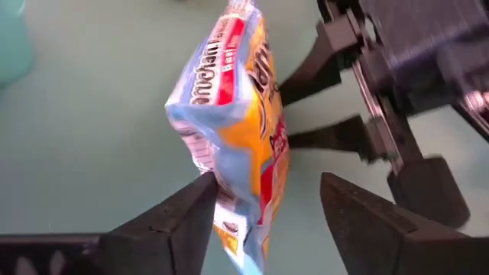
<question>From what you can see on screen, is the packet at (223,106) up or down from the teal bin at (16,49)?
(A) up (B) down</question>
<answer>(B) down</answer>
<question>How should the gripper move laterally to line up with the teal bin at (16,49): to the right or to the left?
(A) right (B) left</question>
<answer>(B) left</answer>
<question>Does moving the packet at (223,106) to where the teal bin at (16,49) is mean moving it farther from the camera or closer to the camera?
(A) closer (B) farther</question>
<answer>(B) farther</answer>
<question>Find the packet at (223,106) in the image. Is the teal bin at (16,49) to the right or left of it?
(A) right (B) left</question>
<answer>(B) left</answer>
